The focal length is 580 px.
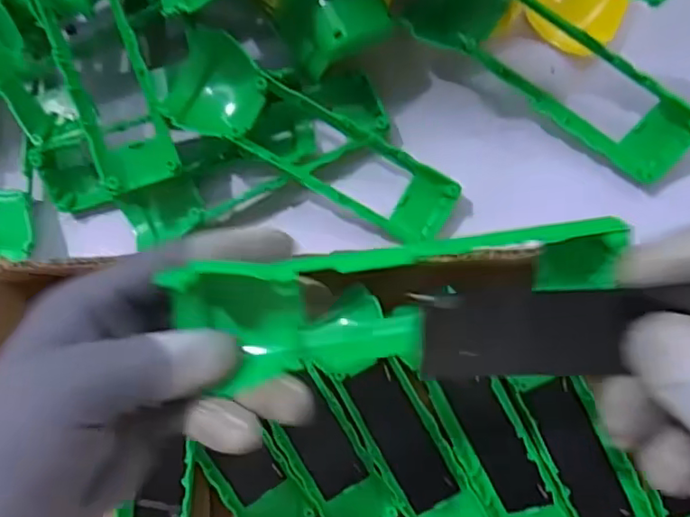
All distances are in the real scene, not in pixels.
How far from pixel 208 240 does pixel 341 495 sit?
0.688 feet

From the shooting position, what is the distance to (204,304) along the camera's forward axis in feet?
0.714

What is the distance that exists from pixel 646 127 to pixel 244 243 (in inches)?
9.19

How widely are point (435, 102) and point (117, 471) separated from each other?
0.257 meters

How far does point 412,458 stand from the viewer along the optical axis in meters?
0.355

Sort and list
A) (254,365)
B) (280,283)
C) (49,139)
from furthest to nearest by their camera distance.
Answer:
(49,139) > (254,365) > (280,283)

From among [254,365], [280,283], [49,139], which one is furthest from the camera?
[49,139]

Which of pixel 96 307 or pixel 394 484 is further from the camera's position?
pixel 394 484

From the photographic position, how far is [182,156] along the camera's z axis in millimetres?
343

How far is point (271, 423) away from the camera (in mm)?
341

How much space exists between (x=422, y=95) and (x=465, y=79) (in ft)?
0.084

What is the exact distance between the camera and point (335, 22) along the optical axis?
291 millimetres

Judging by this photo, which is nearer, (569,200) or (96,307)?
(96,307)

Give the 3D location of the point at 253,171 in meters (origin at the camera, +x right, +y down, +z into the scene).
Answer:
(-0.056, -0.053, 0.350)

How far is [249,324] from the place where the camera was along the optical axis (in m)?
0.219

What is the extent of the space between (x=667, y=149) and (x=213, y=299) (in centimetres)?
25.2

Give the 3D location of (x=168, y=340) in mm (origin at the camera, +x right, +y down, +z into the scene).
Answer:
(-60, 28, 195)

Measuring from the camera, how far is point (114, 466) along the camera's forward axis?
0.196 meters

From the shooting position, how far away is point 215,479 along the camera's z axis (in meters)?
0.334

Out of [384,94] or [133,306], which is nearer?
[133,306]

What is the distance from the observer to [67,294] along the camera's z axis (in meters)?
0.196

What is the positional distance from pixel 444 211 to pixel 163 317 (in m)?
0.172

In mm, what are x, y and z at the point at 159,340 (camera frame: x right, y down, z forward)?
(-63, 28, 193)
